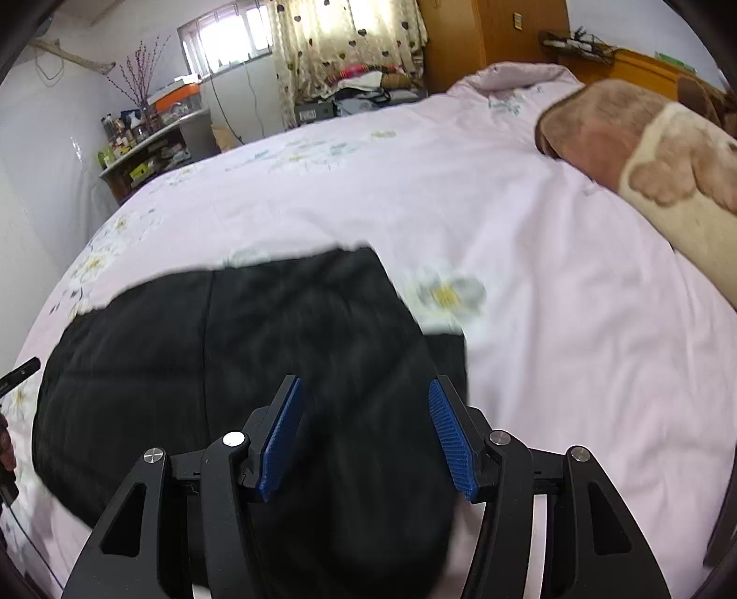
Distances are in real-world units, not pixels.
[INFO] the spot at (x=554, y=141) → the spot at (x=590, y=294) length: 42.2 cm
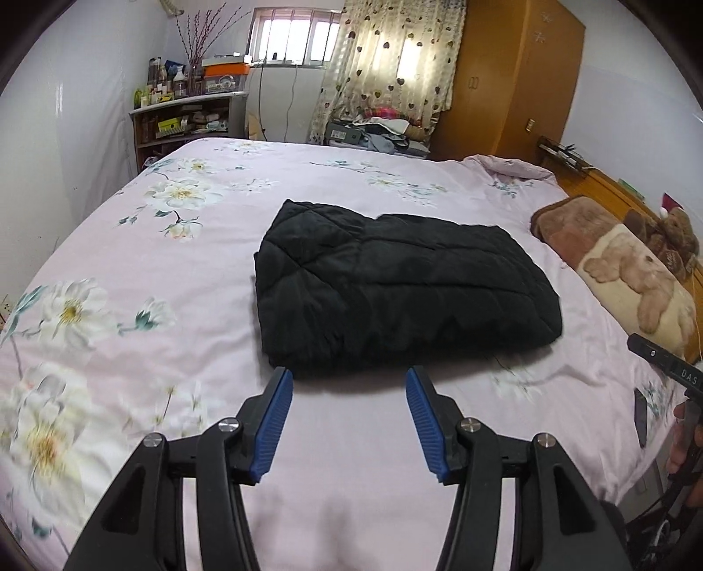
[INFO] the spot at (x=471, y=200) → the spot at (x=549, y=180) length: 67.4 cm
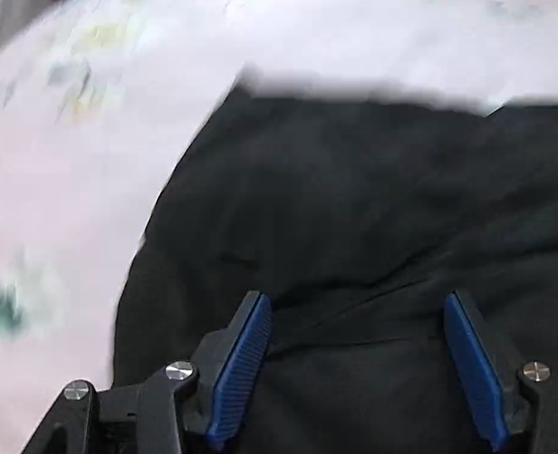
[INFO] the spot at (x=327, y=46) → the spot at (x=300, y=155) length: 28.2 cm
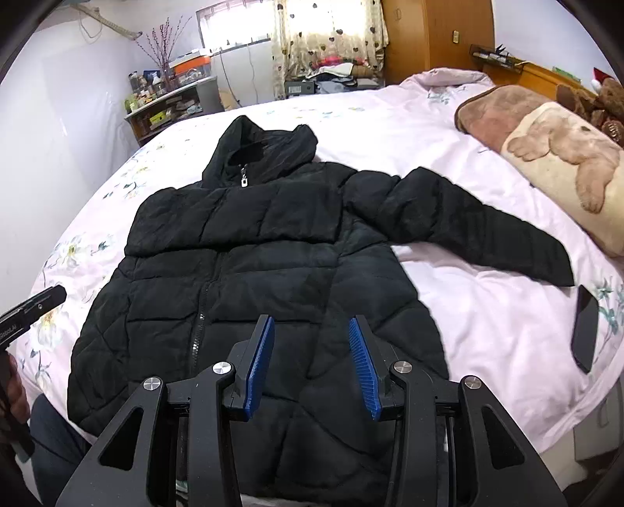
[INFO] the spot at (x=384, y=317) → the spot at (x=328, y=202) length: 19.2 cm
